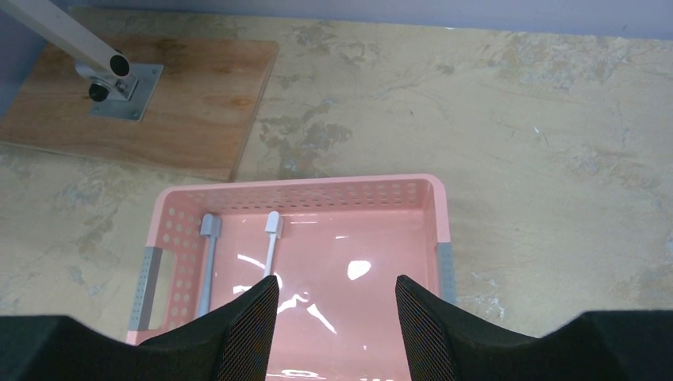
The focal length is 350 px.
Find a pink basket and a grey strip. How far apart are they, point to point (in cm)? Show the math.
Pink basket: at (365, 224), depth ≈ 39.7 cm
Grey strip: at (141, 311), depth ≈ 32.4 cm
Difference across the image ≈ 23.1 cm
Depth difference = 39.7 - 32.4 = 7.3 cm
Straight-line distance = √(difference across the image² + depth difference²) = √(23.1² + 7.3²) = 24.2 cm
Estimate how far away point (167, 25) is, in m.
0.575
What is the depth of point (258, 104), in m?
0.480
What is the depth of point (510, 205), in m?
0.376
